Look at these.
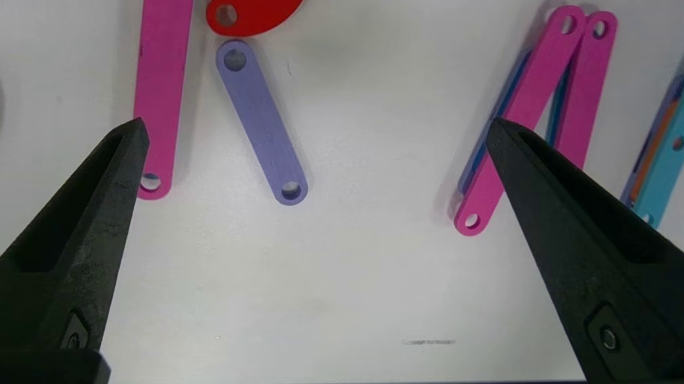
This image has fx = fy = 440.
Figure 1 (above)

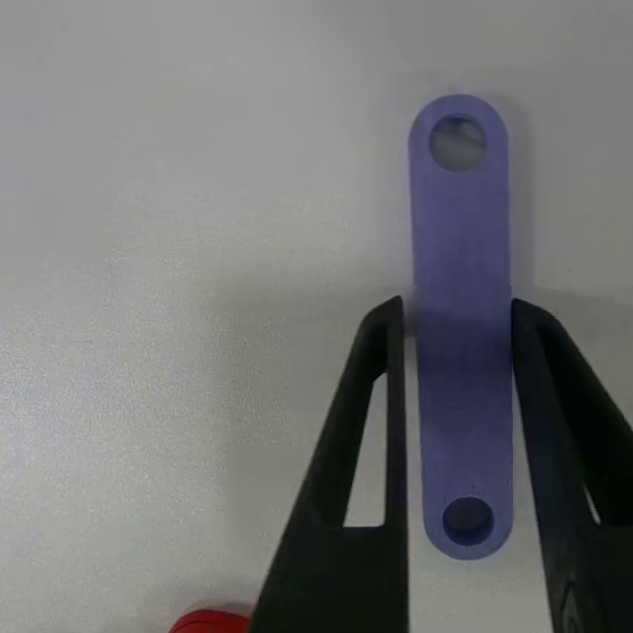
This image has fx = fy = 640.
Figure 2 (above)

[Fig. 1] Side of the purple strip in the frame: left.
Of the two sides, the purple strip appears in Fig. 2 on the right.
